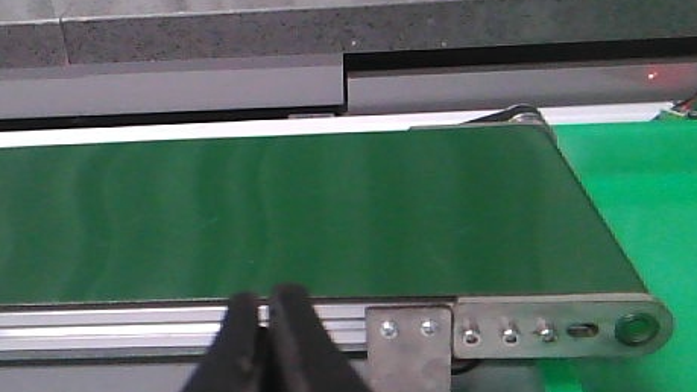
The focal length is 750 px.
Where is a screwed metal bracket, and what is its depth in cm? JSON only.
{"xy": [409, 338], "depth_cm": 29.9}
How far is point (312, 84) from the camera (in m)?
0.62
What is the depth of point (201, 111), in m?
0.63
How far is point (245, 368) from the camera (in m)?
0.09
